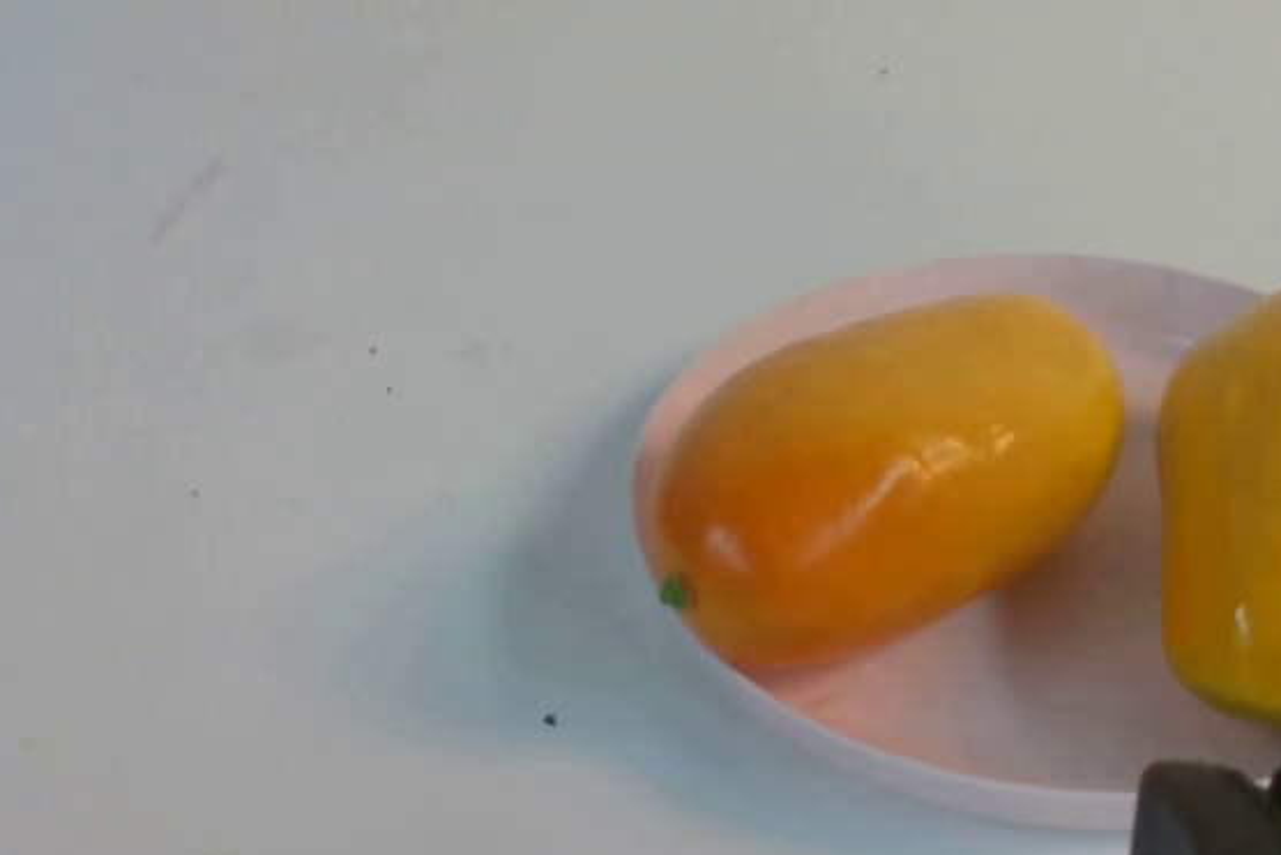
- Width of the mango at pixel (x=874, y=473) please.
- The mango at pixel (x=874, y=473): about 0.066 meters.
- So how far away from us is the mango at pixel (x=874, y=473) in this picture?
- Roughly 0.260 meters from the viewpoint.
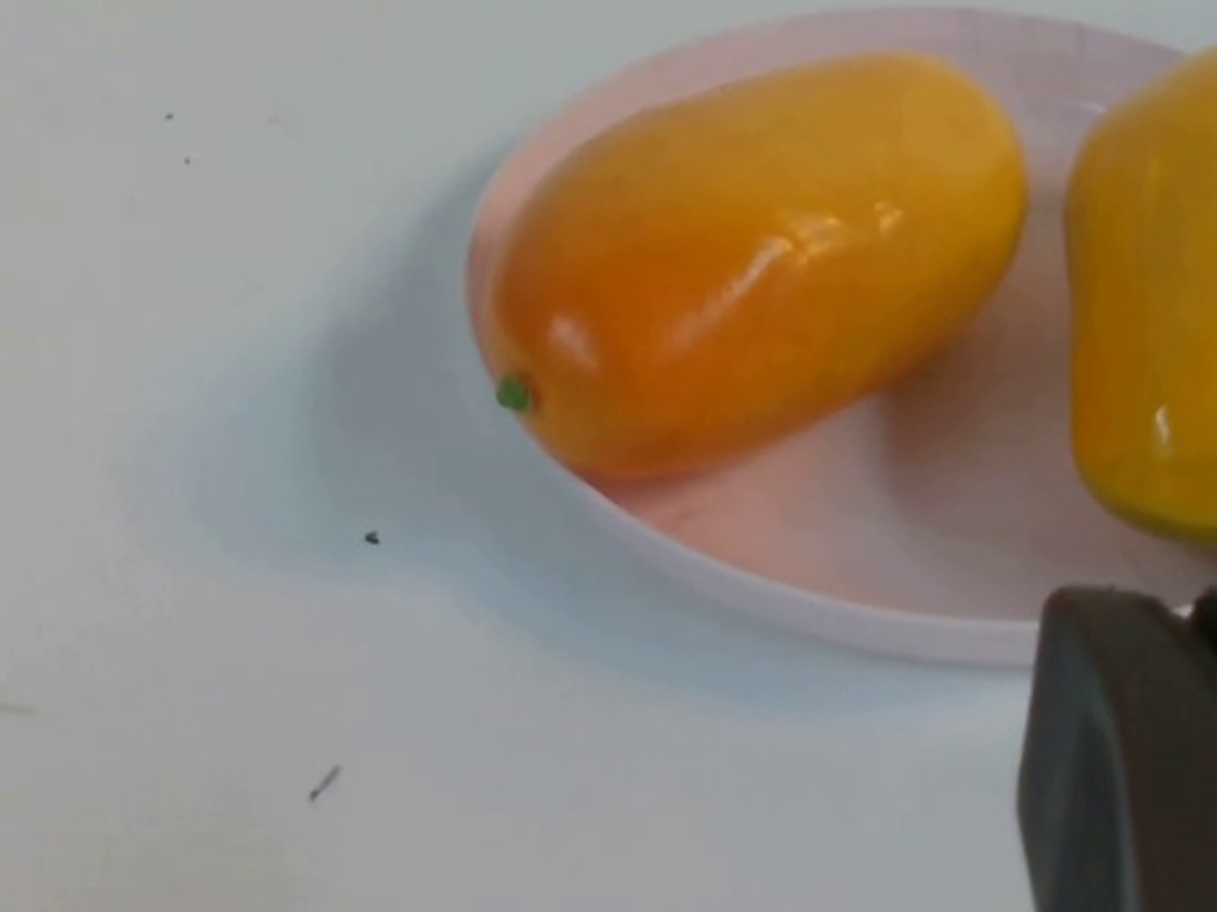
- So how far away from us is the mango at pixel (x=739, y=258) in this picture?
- Roughly 0.260 meters from the viewpoint.
